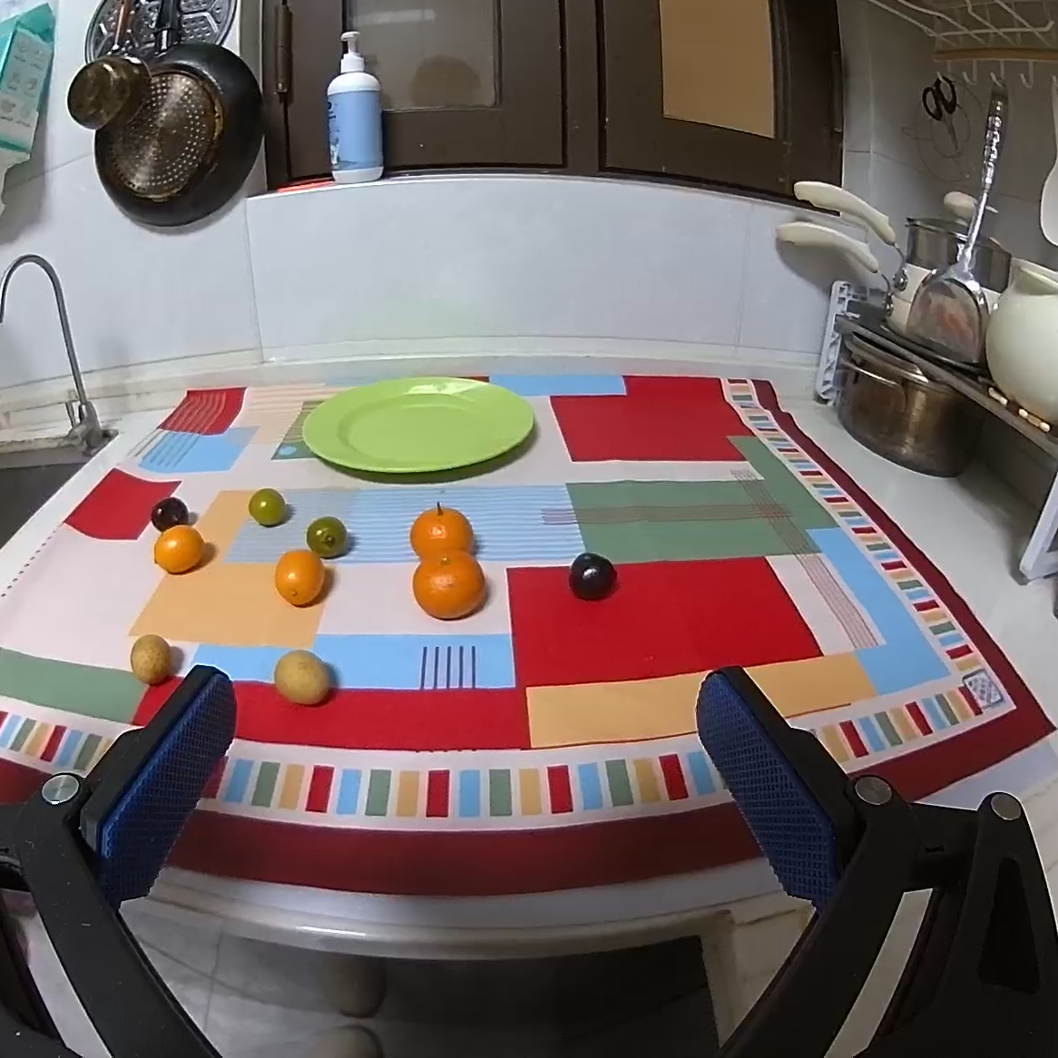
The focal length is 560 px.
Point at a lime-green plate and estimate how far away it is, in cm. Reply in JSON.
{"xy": [406, 425], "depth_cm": 54.3}
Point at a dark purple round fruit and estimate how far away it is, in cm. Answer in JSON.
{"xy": [592, 576], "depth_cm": 32.1}
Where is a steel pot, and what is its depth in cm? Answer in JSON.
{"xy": [915, 421], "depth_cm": 44.8}
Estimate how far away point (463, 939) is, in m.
0.163
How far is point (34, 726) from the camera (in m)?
0.229
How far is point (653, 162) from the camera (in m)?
0.564
